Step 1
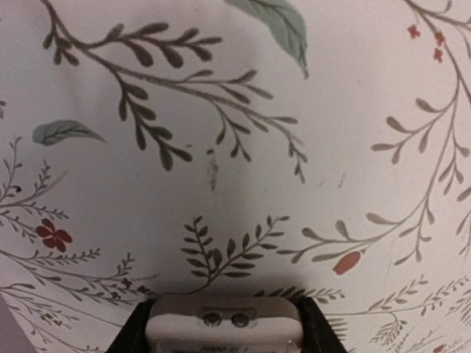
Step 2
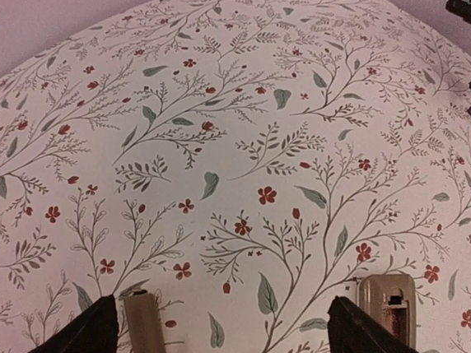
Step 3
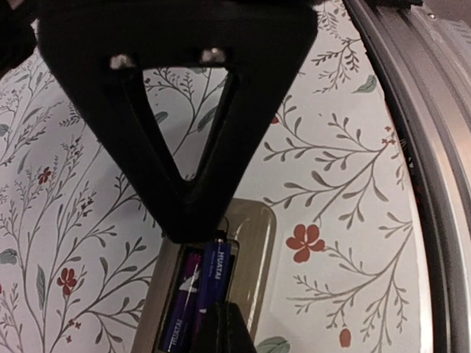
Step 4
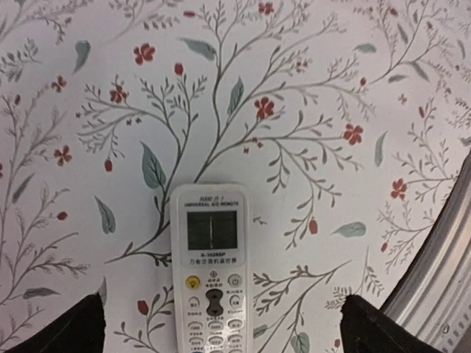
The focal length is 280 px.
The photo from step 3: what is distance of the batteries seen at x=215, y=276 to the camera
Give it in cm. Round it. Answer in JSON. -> {"answer_cm": 10}
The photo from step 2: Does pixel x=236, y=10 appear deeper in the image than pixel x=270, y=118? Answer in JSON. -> {"answer": true}
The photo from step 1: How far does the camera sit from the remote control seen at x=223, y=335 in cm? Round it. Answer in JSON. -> {"answer_cm": 7}
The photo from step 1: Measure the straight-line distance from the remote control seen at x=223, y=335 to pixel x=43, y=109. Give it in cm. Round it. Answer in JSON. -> {"answer_cm": 8}
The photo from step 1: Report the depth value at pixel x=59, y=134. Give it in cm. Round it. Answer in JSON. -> {"answer_cm": 7}
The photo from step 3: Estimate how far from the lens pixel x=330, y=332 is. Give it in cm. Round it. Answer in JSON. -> {"answer_cm": 11}
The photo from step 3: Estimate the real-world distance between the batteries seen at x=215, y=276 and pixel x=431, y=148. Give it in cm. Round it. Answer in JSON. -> {"answer_cm": 14}
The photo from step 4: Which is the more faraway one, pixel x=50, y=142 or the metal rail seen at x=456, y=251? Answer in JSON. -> {"answer": "metal rail seen at x=456, y=251"}
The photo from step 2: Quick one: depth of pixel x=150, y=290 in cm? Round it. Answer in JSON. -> {"answer_cm": 19}
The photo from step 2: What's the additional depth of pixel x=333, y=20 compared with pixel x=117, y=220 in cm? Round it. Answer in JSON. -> {"answer_cm": 18}
